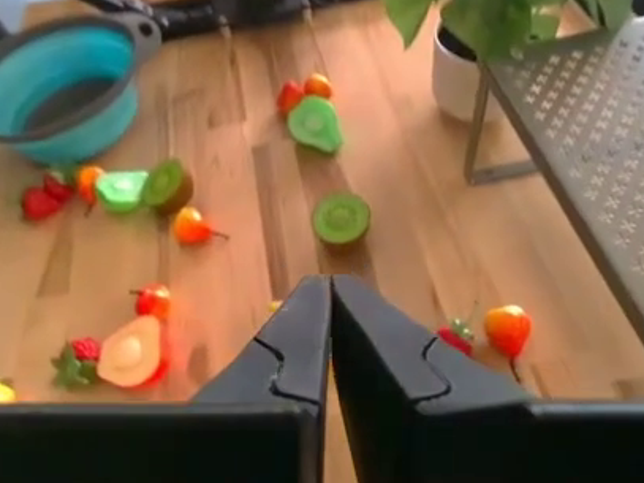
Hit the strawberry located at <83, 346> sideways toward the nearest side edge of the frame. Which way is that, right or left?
left
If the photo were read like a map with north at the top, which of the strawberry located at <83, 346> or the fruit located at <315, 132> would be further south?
the strawberry
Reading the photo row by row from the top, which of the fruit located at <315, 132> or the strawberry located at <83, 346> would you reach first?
the fruit
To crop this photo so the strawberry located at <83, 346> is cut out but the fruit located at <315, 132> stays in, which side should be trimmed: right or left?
left
